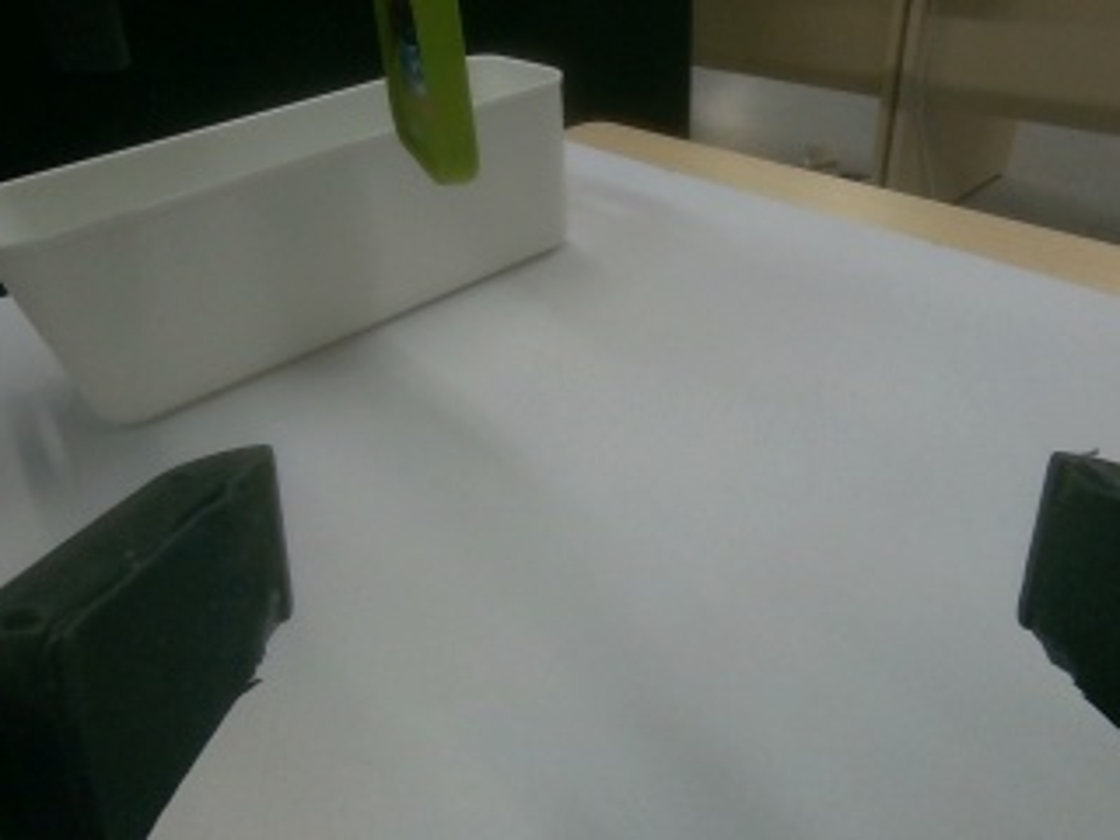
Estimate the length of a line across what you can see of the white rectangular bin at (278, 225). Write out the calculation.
Real size ≈ 26.4 cm
Edge pixels: (37, 328), (562, 79)
Size in pixels = sqrt((562 - 37)^2 + (328 - 79)^2) = 581 px
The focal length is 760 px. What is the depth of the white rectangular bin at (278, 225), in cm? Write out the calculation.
Depth = focal length * real size / size in pixels = 760 * 26.4 / 581 = 34.5 cm
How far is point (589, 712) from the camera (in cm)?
21.1
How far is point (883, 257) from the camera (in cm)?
39.8
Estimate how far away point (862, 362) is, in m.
0.326
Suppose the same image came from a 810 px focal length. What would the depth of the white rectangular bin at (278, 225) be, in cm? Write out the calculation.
Depth = focal length * real size / size in pixels = 810 * 26.4 / 581 = 36.8 cm
